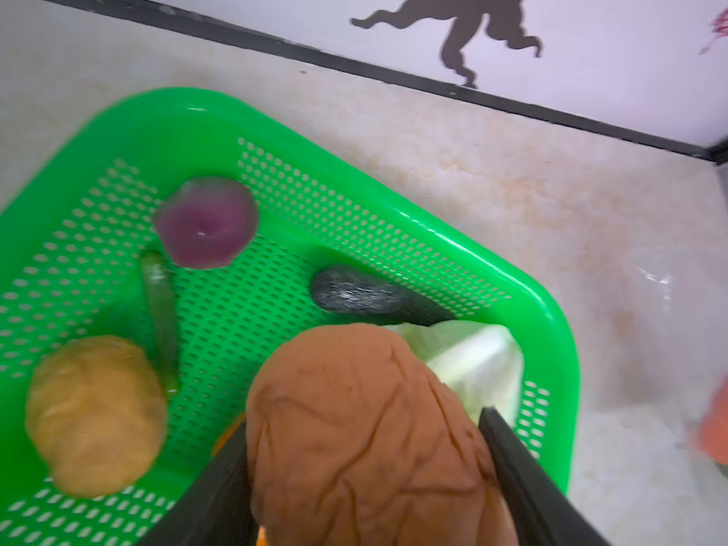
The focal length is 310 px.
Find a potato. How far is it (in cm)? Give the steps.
Position in the image: (98, 407)
Edges: (61, 348), (133, 482)
Size in pixels = sqrt((133 - 61)^2 + (482 - 348)^2) = 152 px
Physical size: about 8.7 cm
Distance = focal length * physical size / size in pixels = 310 * 8.7 / 152 = 17.7 cm
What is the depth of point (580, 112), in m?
0.510
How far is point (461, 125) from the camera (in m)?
0.401
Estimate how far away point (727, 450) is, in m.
0.277
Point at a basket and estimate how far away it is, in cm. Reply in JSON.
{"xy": [45, 284], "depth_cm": 18.2}
